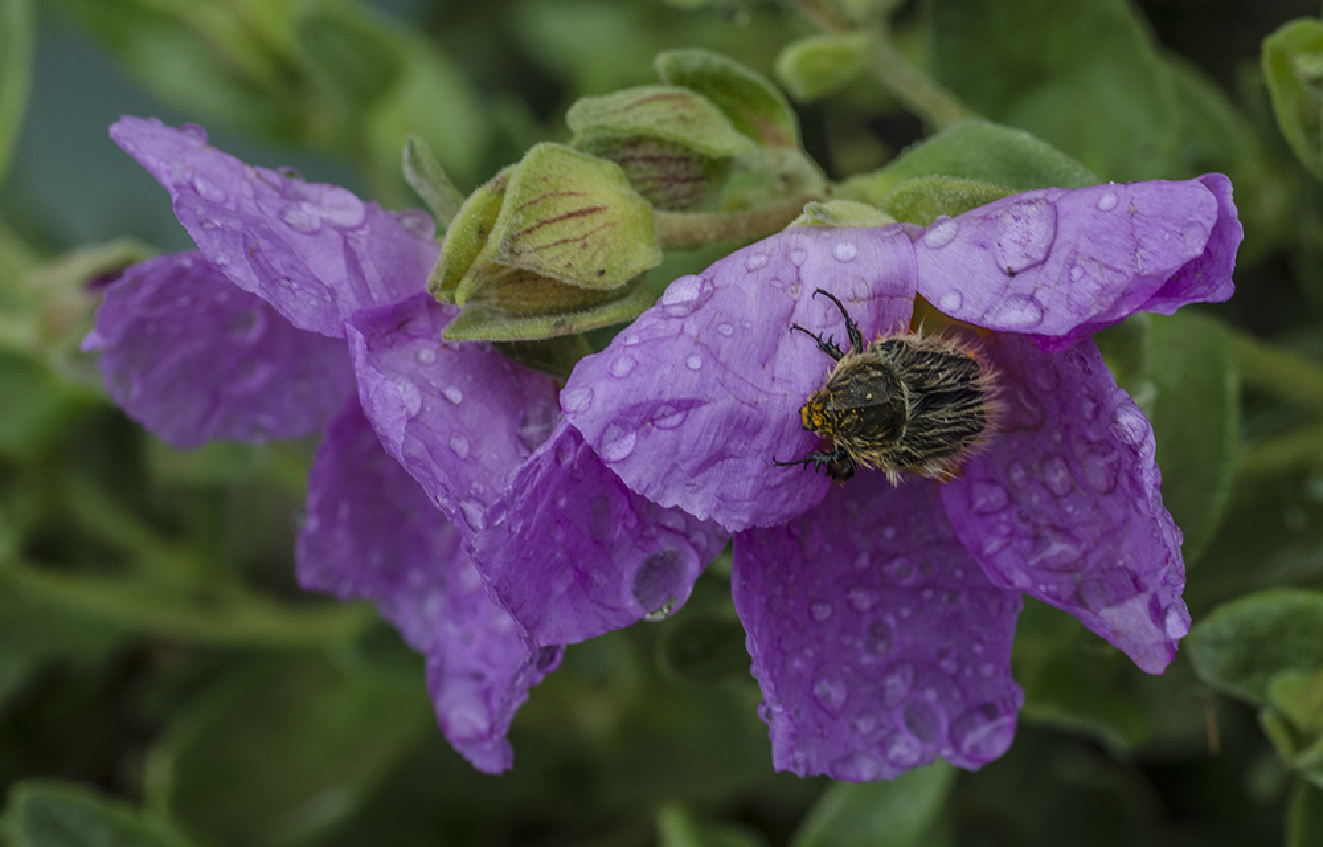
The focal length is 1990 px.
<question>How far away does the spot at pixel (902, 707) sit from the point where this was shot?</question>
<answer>12.5 centimetres</answer>
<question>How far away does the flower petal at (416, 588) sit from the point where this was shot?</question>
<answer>14.1 centimetres</answer>
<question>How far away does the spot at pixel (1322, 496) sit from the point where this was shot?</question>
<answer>15.9 centimetres</answer>
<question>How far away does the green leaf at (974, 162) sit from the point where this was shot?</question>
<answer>13.1 centimetres</answer>
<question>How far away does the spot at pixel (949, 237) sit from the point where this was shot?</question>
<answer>11.5 centimetres</answer>
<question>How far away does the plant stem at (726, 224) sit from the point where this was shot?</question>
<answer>12.8 centimetres</answer>
